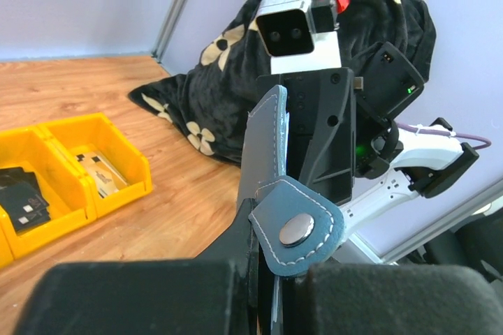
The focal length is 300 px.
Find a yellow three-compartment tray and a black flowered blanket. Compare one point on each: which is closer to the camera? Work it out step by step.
Yellow three-compartment tray: at (40, 148), depth ≈ 48.8 cm
Black flowered blanket: at (203, 99), depth ≈ 75.5 cm
Comparison: 48.8 < 75.5
Answer: yellow three-compartment tray
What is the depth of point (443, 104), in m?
0.730
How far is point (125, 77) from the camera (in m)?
0.828
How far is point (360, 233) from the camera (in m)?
0.972
